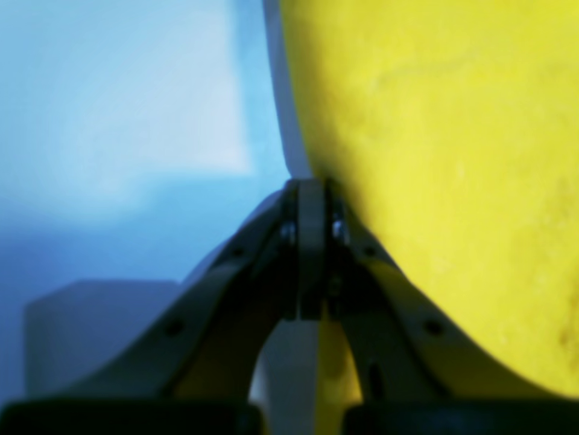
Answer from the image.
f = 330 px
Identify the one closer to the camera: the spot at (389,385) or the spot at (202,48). The spot at (389,385).
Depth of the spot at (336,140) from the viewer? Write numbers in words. Eleven centimetres.
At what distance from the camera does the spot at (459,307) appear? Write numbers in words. Thirteen centimetres.
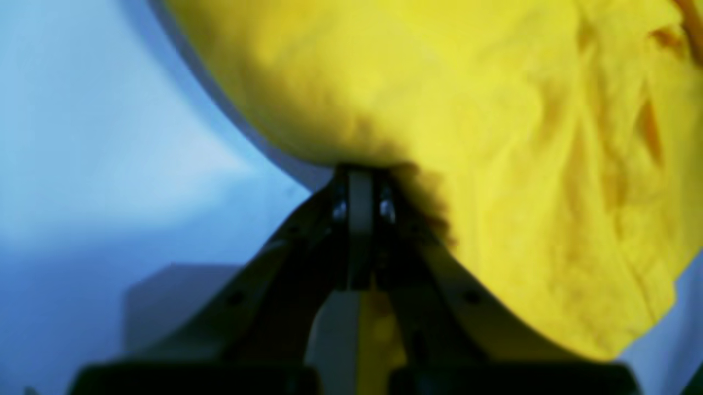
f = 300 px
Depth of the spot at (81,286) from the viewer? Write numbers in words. Ten centimetres.
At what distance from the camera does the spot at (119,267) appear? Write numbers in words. Ten centimetres.
